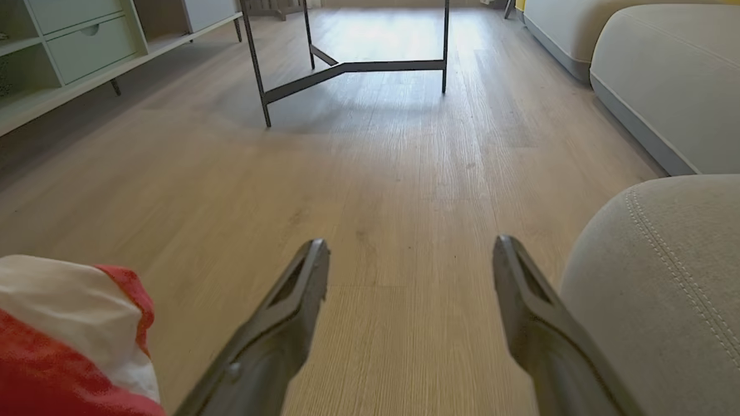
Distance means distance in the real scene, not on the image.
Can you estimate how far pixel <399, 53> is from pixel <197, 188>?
126.8 cm

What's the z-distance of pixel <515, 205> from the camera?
92.9 cm

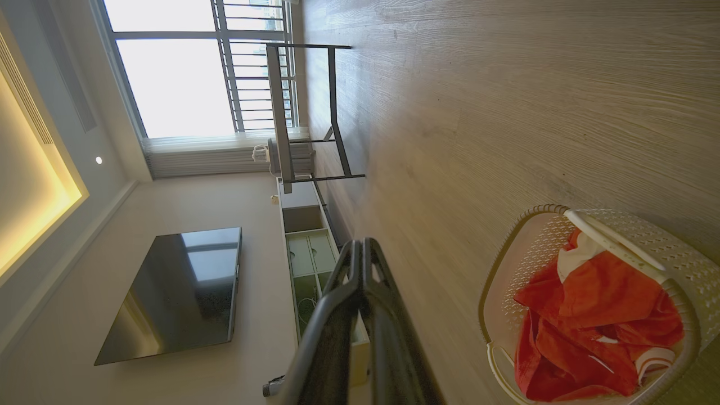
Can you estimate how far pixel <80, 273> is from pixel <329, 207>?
202.7 cm

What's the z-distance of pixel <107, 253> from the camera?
222.9 cm

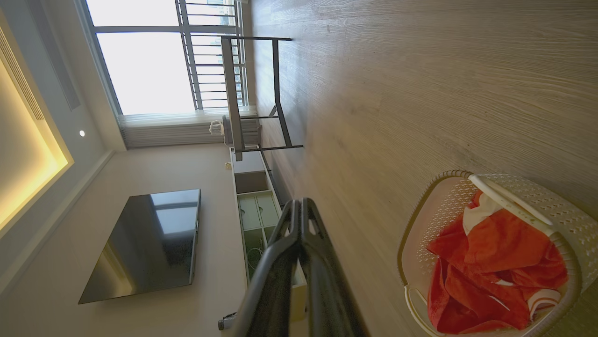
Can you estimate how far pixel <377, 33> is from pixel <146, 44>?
328.7 cm

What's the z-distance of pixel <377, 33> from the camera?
70.5 cm

